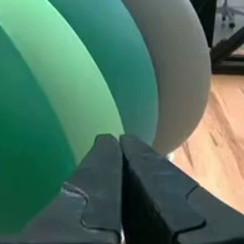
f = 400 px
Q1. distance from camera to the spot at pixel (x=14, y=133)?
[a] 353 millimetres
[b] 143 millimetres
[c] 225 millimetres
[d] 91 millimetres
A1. b

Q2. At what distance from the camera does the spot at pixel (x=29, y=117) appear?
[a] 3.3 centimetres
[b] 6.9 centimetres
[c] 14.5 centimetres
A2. c

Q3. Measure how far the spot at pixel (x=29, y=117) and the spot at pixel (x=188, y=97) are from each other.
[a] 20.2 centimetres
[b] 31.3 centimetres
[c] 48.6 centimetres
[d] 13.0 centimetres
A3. a

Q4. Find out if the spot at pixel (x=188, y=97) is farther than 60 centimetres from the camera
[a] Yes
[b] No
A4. b

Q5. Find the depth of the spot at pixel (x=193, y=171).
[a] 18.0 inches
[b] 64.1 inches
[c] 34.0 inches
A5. a

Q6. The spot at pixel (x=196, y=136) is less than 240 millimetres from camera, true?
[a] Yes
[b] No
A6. b

